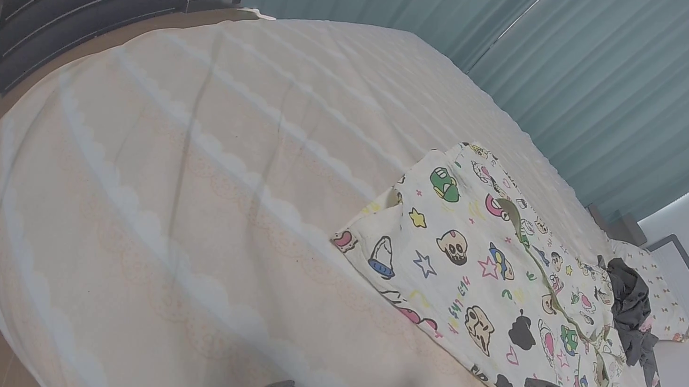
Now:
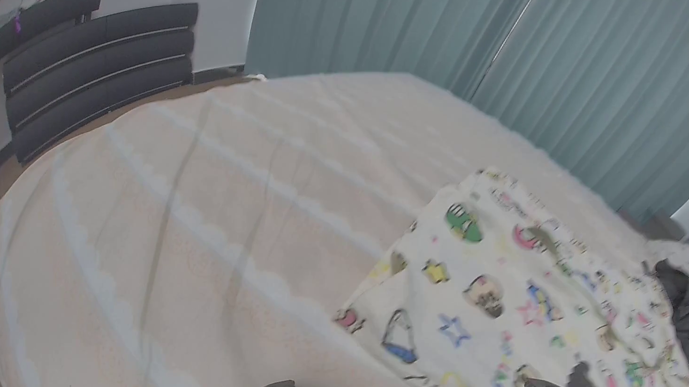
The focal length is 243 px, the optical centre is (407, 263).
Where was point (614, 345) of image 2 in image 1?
[555, 311]
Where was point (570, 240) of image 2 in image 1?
[534, 220]
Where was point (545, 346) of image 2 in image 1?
[495, 296]
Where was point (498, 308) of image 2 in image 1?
[462, 258]
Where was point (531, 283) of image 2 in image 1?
[493, 245]
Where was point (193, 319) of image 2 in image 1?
[218, 231]
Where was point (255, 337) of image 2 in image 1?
[272, 250]
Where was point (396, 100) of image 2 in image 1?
[397, 60]
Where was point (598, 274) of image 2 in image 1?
[554, 255]
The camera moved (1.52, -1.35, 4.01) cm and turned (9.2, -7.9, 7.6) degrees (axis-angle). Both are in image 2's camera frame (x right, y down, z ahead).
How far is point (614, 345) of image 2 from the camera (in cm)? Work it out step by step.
Match in image 1: (555, 311)
Lens distortion: too large to triangulate
Estimated depth ≈ 24.4 cm
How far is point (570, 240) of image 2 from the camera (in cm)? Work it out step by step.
Match in image 1: (534, 220)
Lens distortion: too large to triangulate
Estimated depth ≈ 39.7 cm
